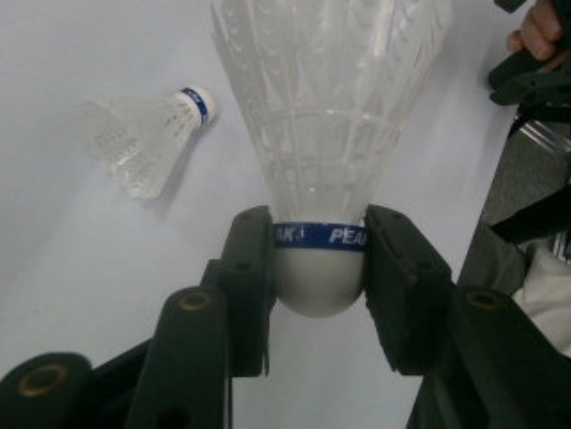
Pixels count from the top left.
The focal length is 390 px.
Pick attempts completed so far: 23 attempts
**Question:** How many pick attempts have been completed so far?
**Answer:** So far, 23 pick attempts have been completed.

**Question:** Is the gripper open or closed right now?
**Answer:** The gripper is partly open, with its jaws on either side of a shuttlecock's base.

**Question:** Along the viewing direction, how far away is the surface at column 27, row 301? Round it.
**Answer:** 21 centimetres.

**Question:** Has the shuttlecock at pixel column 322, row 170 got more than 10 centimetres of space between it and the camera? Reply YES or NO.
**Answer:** NO.

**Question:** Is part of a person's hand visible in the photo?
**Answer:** Yes, at the top right.

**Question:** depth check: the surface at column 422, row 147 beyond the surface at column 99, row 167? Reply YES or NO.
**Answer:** YES.

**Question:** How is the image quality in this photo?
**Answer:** The photo is a bit dim, grainy and soft, but the main objects are still easy to make out.

